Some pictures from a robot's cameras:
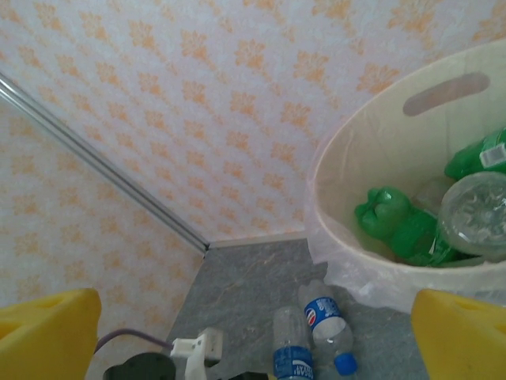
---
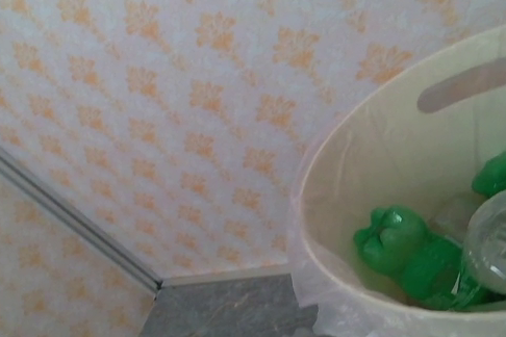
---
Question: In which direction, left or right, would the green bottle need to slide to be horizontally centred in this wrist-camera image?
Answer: left

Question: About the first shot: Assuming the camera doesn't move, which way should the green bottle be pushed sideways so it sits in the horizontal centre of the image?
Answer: left

